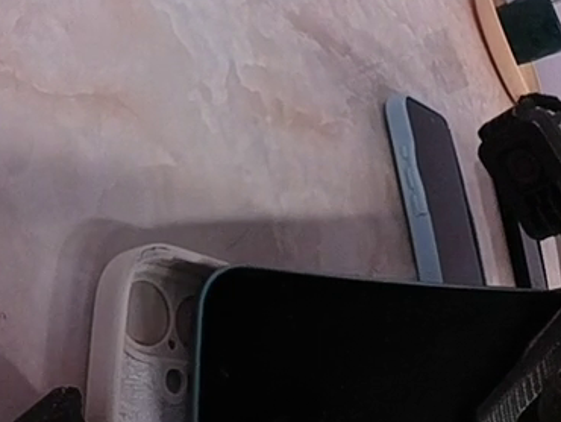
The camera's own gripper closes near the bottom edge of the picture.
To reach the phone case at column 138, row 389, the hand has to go left.
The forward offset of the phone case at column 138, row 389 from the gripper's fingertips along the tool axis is 0.5 inches.
